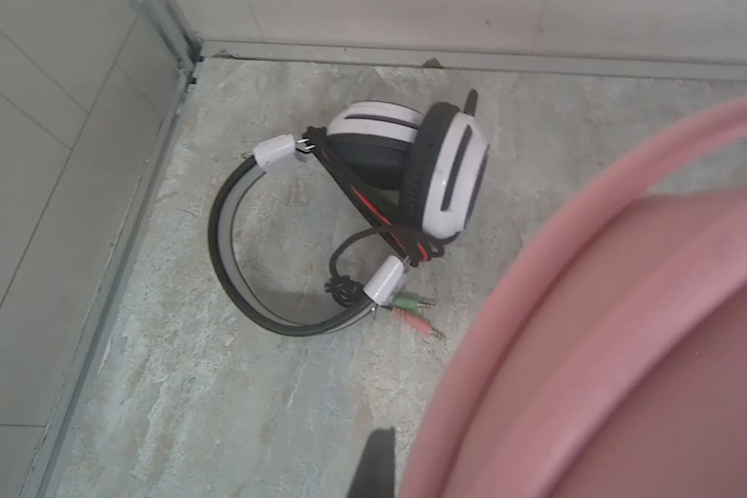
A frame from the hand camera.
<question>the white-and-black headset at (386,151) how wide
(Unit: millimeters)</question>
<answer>134 millimeters.</answer>
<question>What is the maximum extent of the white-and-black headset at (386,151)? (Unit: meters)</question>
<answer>0.225 meters.</answer>
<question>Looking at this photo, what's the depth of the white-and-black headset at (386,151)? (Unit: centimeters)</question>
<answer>33.8 centimeters.</answer>
